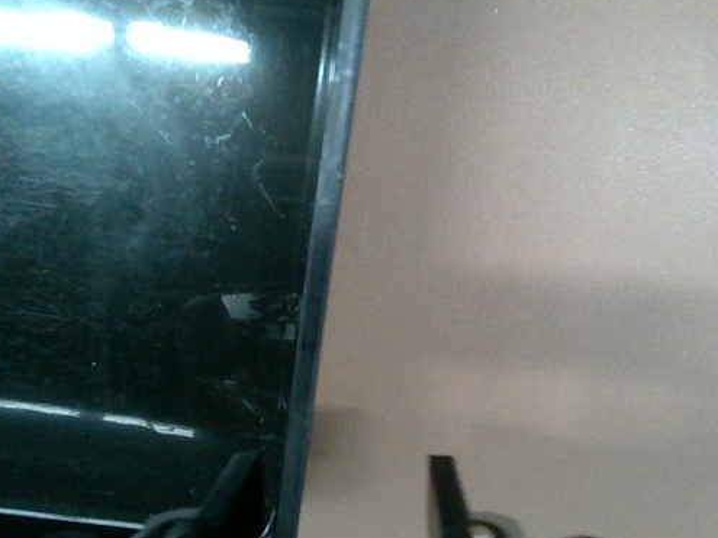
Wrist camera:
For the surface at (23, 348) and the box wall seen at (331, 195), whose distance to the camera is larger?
the surface at (23, 348)

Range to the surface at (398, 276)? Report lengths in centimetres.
about 19 cm

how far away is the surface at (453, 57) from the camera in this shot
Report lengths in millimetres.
about 178 mm

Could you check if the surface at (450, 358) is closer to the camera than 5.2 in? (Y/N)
N

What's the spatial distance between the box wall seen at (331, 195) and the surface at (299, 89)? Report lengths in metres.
about 0.08 m

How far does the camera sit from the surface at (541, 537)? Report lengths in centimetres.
about 21 cm

